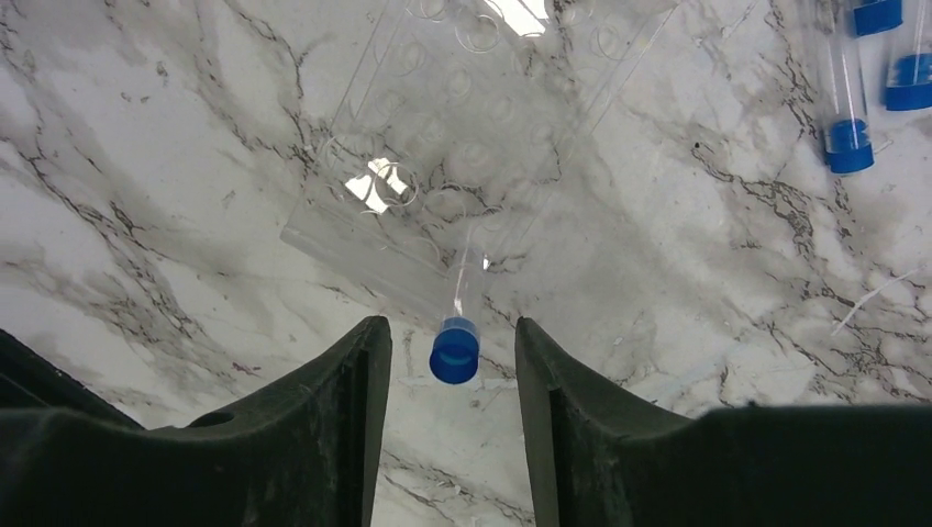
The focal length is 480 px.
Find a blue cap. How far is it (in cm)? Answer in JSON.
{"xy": [454, 354], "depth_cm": 12.4}
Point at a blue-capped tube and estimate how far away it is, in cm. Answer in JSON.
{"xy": [843, 74], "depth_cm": 16.6}
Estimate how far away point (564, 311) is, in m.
0.21
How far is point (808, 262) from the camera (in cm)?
19.5
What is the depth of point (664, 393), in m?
0.22
